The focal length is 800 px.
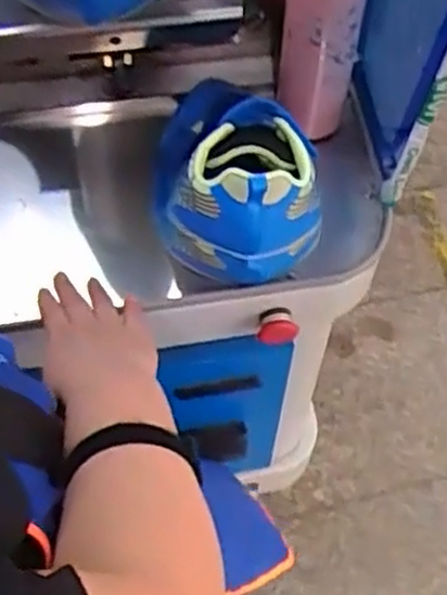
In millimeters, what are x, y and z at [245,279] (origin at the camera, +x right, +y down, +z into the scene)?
(19, -15, 676)

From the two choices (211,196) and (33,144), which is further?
(33,144)

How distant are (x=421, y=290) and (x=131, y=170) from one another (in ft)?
2.982

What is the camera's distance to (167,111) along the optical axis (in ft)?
2.674

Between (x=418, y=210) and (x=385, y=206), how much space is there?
99.5 cm

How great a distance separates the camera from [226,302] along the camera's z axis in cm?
69.2

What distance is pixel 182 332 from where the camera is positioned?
2.360 ft

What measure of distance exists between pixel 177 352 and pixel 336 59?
0.308 meters

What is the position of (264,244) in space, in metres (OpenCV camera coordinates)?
(0.032, -0.041, 0.626)

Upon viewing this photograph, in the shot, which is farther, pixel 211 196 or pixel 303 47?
pixel 303 47

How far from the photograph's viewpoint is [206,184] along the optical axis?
615 mm

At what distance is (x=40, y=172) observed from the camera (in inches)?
33.23

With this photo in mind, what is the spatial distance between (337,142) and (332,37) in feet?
0.463

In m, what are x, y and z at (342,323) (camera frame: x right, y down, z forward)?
(0.236, 0.052, 1.569)

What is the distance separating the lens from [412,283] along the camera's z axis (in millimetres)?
1598

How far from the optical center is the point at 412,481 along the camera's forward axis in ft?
4.660

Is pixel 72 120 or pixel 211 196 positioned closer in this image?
pixel 211 196

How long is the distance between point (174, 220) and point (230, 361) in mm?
191

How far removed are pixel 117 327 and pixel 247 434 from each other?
363 mm

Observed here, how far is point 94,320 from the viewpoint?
63.3 cm

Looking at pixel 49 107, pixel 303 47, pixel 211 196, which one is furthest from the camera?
pixel 49 107

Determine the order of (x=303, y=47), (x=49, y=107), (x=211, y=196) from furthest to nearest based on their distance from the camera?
(x=49, y=107) → (x=303, y=47) → (x=211, y=196)

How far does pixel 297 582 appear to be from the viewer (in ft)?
4.376
